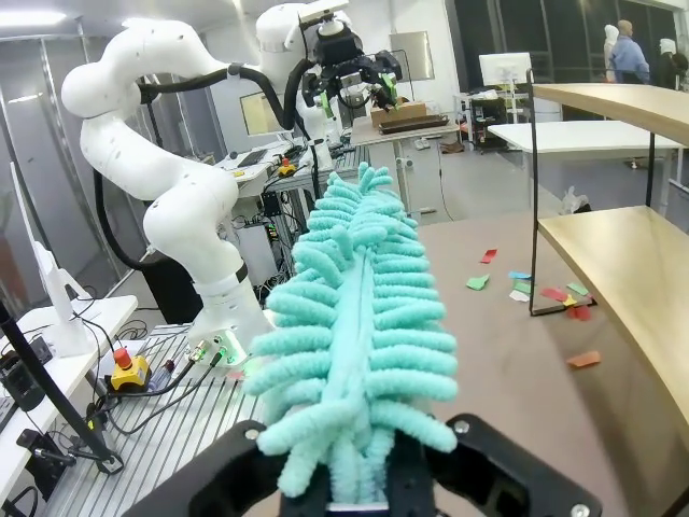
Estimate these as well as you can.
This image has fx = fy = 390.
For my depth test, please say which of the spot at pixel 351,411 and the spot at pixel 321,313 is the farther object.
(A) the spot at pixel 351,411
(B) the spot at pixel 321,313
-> (B) the spot at pixel 321,313
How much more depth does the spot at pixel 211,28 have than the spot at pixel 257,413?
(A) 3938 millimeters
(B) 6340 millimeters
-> (A) 3938 millimeters
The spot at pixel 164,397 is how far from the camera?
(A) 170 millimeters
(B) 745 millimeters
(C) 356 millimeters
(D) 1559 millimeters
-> (B) 745 millimeters
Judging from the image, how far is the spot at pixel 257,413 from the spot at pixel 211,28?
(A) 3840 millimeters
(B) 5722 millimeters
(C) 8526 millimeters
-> (B) 5722 millimeters
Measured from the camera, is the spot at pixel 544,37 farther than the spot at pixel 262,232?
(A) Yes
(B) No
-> (A) Yes
